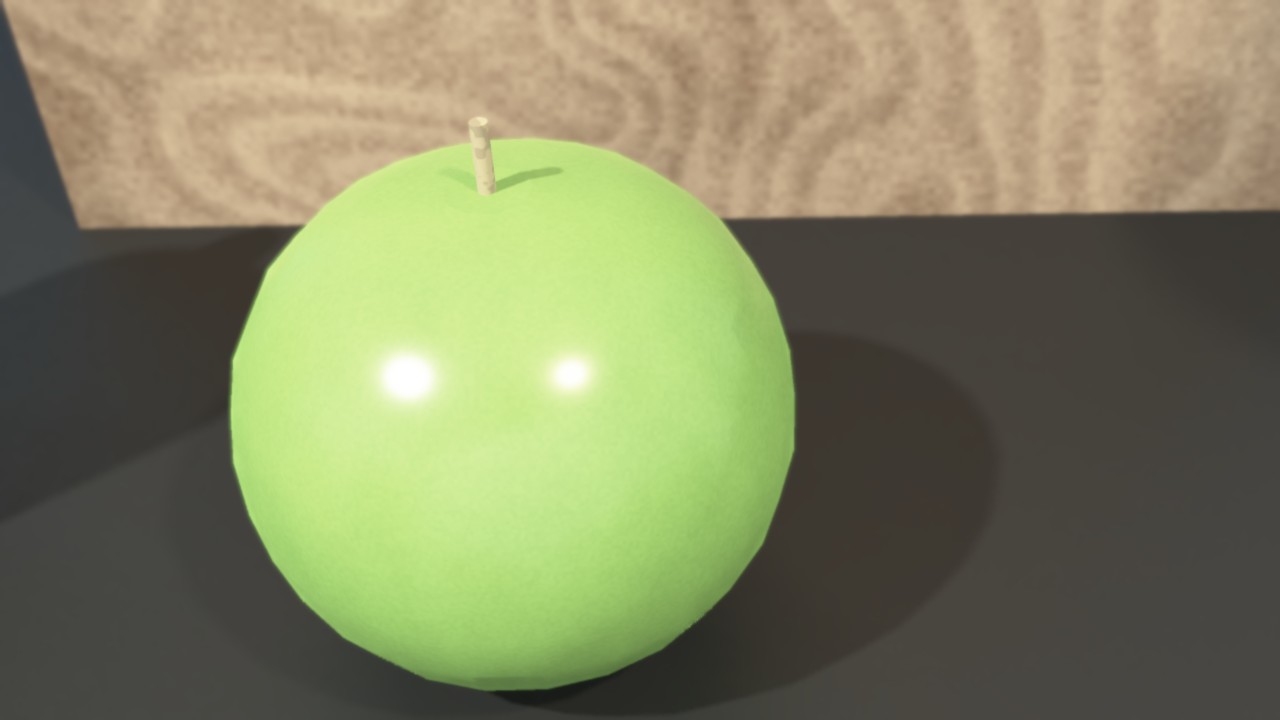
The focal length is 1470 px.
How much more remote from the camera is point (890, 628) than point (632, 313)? 4.6 cm
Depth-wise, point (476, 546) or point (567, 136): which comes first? Point (476, 546)
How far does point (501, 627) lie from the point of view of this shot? 18.7 cm
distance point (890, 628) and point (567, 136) 13.5 cm
